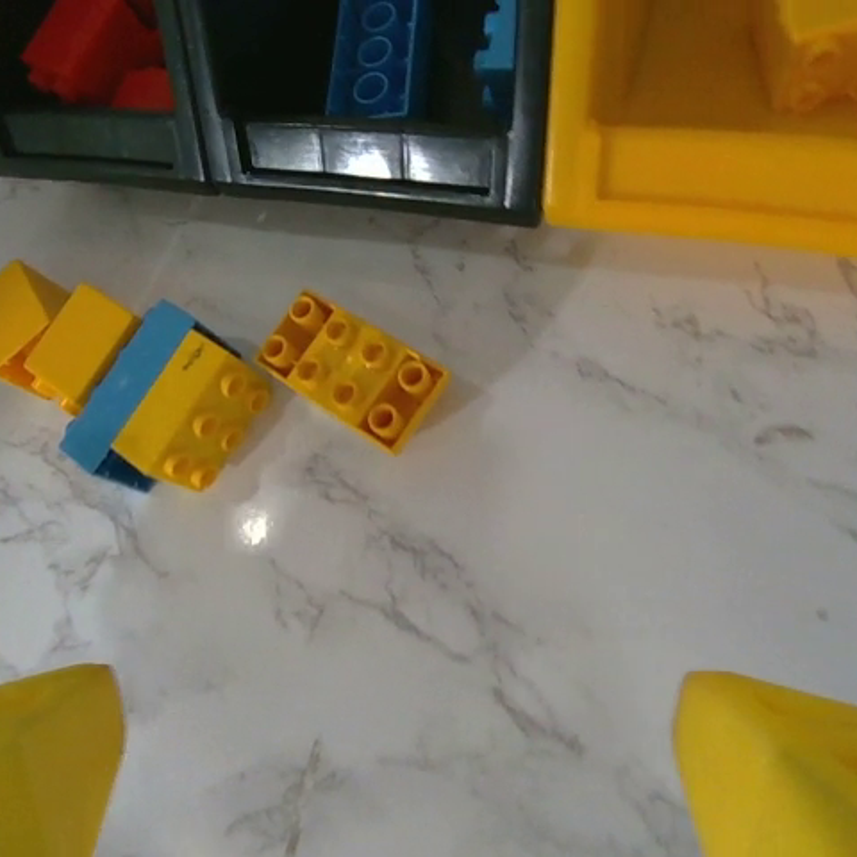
> Judging by the photo, is the square yellow brick at pixel column 70, row 357 more to the left or more to the right than the yellow lego at pixel column 325, row 352?
[A] left
[B] right
[A] left
> To bring the outer black bin at pixel column 249, row 133 to the square yellow brick at pixel column 70, row 357, is the motion to the right or to the left in the image?
[A] right
[B] left
[B] left
> For the gripper to move toward the yellow bin at pixel column 670, row 141, is the correct image-space direction up or down?
[A] up
[B] down
[A] up
> In which horizontal direction in the image must the yellow bin at pixel column 670, row 141 be moved to line up with the gripper?
[A] right
[B] left
[B] left
> Hey, if I nudge the gripper 0.3 meters forward, are the fingertips going to end up past the square yellow brick at pixel column 70, row 357?
[A] Yes
[B] No
[A] Yes
